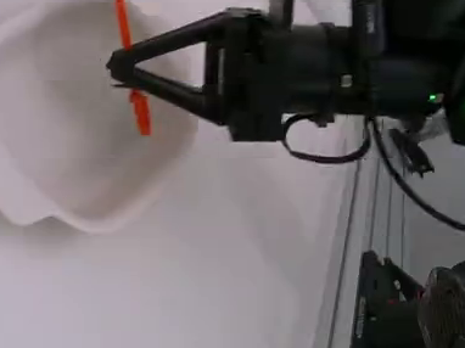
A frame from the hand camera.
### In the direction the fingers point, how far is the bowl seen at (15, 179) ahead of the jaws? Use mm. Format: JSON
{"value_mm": 143}

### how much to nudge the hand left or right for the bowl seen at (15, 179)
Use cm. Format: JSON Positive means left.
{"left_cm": 9.3}

